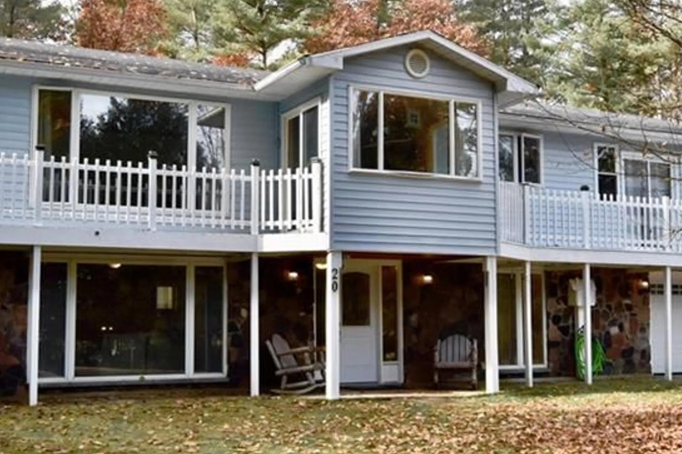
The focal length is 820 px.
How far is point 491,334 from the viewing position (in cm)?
1277

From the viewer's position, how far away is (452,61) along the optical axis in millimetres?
12566

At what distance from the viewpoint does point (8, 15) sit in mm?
24580

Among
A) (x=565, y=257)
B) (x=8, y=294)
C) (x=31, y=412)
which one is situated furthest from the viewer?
(x=565, y=257)

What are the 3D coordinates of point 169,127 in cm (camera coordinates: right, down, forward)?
(-269, -156, 1280)

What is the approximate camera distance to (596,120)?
52.1ft

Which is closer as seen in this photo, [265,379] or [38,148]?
[38,148]

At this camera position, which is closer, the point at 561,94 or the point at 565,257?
the point at 565,257

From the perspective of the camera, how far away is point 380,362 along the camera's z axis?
46.1ft

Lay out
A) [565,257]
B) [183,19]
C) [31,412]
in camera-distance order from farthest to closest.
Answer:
[183,19], [565,257], [31,412]

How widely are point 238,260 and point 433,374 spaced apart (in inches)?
157

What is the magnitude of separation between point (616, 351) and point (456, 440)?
29.5 feet

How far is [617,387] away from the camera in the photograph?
1370 cm

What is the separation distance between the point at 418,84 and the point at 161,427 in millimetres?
6455

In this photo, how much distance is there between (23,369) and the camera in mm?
11350

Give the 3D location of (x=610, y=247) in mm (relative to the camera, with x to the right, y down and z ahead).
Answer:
(4763, 353, 14508)

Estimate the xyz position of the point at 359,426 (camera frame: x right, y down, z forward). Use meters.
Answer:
(0.20, 2.22, 9.11)

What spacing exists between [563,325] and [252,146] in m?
7.12

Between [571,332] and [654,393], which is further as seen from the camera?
[571,332]

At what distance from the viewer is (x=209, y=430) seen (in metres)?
8.54

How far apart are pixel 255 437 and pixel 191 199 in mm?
4452

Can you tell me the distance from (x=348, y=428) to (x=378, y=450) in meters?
1.35

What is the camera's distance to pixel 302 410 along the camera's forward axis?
10.3 meters
